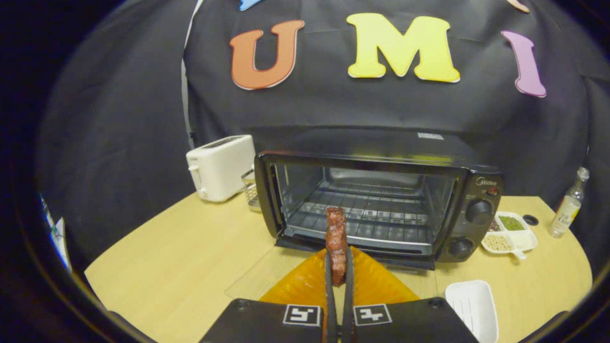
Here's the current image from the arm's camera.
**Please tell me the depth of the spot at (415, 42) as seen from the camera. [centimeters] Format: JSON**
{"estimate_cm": 42.0}

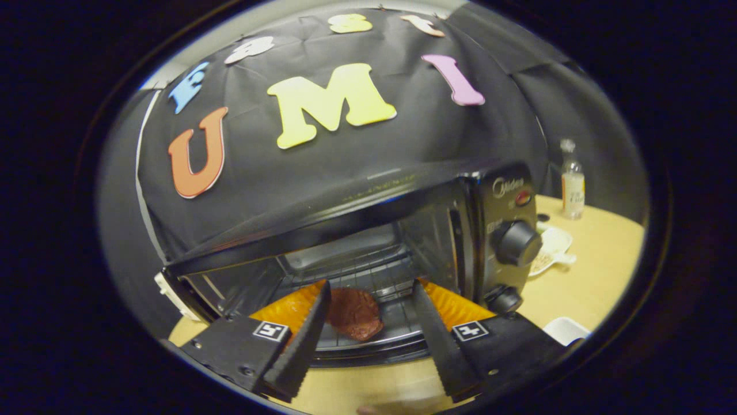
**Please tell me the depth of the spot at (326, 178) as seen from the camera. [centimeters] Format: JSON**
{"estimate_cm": 45.4}

